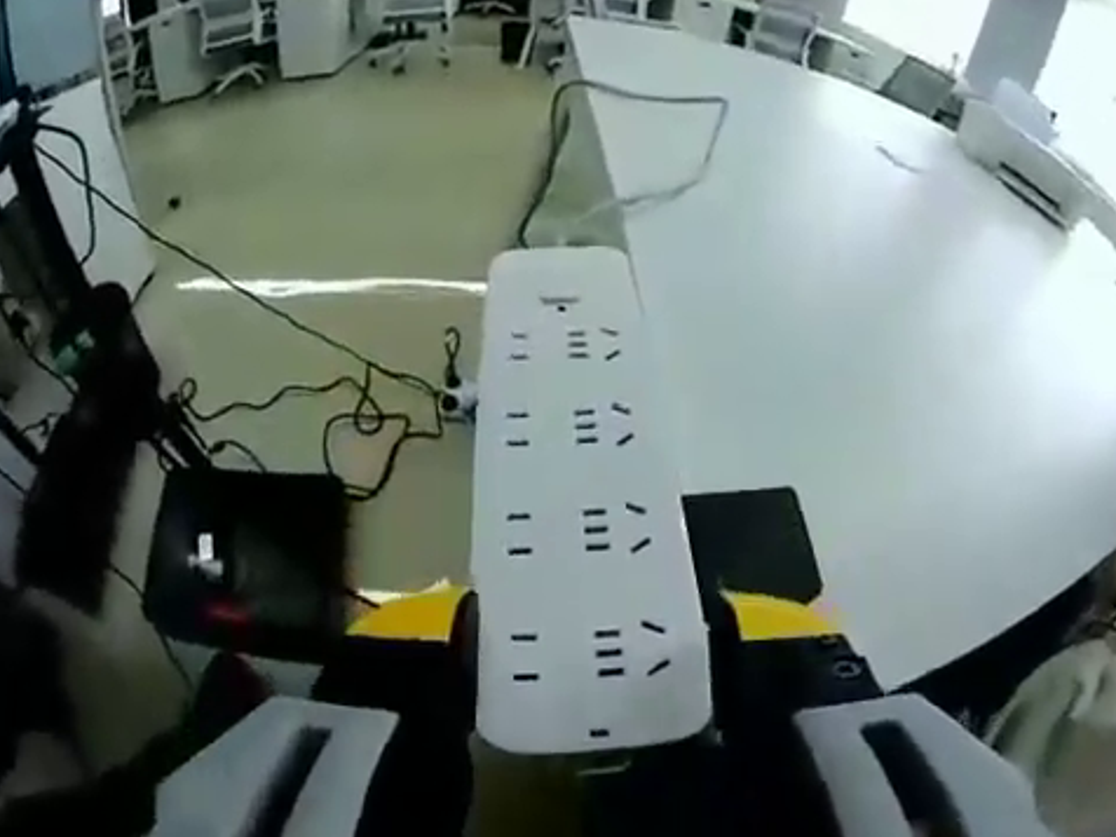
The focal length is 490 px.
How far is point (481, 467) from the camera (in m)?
0.17
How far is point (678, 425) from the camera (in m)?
0.21
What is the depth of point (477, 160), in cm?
185.6
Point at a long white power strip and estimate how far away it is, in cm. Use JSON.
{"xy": [584, 580], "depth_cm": 14.6}
